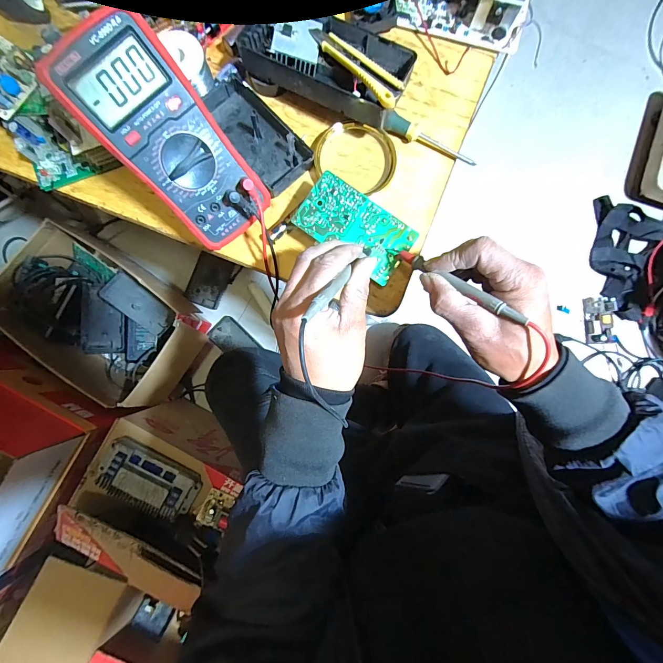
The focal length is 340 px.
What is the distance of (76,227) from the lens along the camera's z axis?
0.828 metres

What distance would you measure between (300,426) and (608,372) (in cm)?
99.5

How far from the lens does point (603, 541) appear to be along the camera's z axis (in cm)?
23.4

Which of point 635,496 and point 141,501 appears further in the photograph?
point 141,501

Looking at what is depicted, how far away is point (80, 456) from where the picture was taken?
61.9cm

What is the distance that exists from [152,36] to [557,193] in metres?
1.052

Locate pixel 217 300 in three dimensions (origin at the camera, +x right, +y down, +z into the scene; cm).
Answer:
(-30.9, -8.5, 90.7)

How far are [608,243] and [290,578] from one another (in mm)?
1101

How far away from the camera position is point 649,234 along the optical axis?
34.55 inches

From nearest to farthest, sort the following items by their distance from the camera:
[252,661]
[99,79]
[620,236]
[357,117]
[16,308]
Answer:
1. [252,661]
2. [99,79]
3. [357,117]
4. [16,308]
5. [620,236]

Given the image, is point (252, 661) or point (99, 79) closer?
point (252, 661)

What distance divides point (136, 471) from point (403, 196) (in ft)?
1.981

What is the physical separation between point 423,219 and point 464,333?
162 millimetres

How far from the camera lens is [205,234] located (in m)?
0.335

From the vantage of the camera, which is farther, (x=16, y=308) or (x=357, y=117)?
(x=16, y=308)

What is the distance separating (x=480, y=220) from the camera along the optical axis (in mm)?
993

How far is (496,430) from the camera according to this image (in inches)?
18.78

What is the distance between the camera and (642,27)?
3.037ft

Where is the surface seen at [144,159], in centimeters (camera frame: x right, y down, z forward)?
(-16.2, -14.9, 29.0)

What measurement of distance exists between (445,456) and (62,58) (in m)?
0.536

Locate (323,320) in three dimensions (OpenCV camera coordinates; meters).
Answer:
(-0.006, -0.008, 0.261)

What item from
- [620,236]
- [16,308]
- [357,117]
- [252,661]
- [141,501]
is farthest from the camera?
[620,236]

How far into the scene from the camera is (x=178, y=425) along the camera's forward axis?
703mm
